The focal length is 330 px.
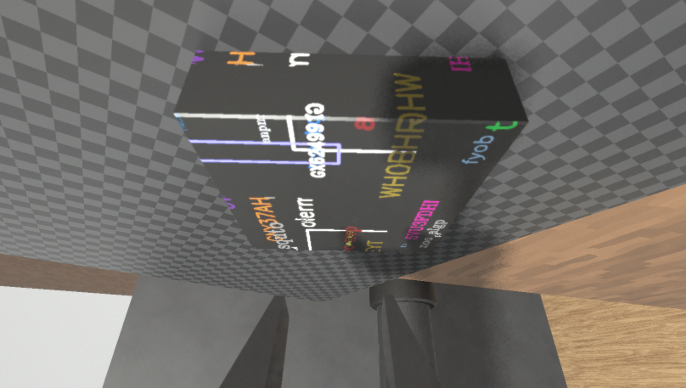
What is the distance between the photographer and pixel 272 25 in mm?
115

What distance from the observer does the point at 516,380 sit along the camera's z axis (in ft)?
2.300

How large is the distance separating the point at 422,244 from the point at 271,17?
0.495 ft

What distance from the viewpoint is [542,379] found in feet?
2.371

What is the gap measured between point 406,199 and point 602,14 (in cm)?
9.7

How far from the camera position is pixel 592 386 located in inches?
56.27

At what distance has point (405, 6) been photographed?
0.109 metres

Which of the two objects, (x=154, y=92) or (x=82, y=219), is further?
(x=82, y=219)

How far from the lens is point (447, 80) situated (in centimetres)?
11.9

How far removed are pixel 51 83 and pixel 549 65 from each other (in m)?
0.208

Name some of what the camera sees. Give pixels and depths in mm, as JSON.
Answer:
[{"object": "box", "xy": [348, 143], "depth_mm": 119}]

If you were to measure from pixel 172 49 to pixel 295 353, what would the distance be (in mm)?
578

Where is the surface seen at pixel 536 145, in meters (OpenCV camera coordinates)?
(0.103, -0.026, 0.173)

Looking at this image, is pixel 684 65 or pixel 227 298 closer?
pixel 684 65

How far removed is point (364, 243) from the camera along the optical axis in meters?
0.205

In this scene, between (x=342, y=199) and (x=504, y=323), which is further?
(x=504, y=323)

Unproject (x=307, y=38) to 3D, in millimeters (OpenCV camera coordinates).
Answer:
(-13, -58, 120)

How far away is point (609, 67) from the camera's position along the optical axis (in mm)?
130
